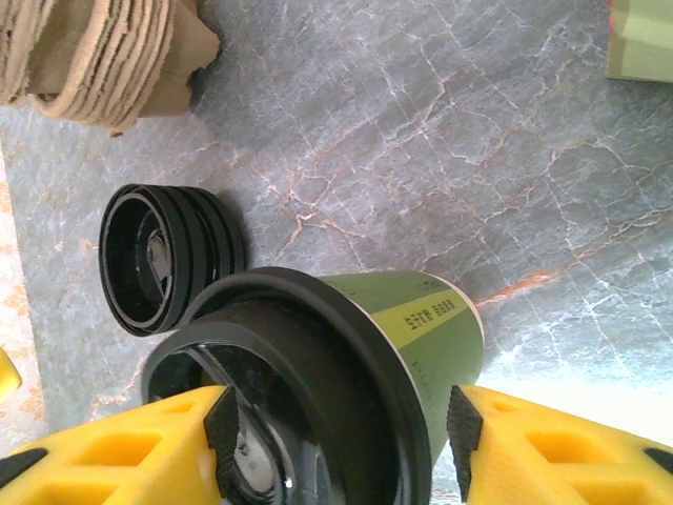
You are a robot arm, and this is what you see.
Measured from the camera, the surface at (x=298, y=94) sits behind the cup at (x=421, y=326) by 11 cm.
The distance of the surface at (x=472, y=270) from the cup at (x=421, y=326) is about 7 cm.
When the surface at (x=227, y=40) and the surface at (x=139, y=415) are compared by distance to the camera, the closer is the surface at (x=139, y=415).
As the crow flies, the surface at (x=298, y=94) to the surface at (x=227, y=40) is 7 cm.
